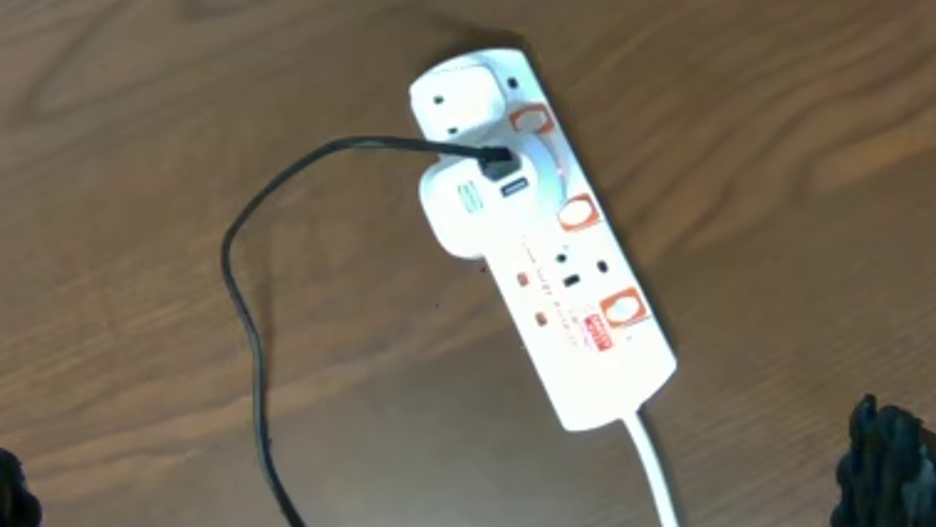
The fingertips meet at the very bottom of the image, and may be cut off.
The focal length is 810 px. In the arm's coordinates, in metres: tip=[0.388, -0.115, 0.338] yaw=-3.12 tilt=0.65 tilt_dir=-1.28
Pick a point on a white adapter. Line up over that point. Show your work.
White adapter: at (471, 211)
Going straight down, the gripper lands at: (547, 407)
Offset right in the image ~ -0.031 m
Offset up in the image ~ 0.096 m
Image right, in the arm's axes = (cos(yaw), sin(yaw)) = (cos(-3.12), sin(-3.12)) = (-1.000, -0.022)
Image up, in the arm's axes = (-sin(yaw), cos(yaw)) = (0.022, -1.000)
Move = offset right * image right + offset up * image up = -0.031 * (-1.000, -0.022) + 0.096 * (0.022, -1.000) = (0.033, -0.095) m
Goal = tip + move = (0.388, -0.115) + (0.033, -0.095) = (0.421, -0.210) m
Length of the move = sqrt(0.033**2 + (-0.095)**2) = 0.101 m
Already lined up (within 0.02 m)? 0.101 >= 0.02, so no
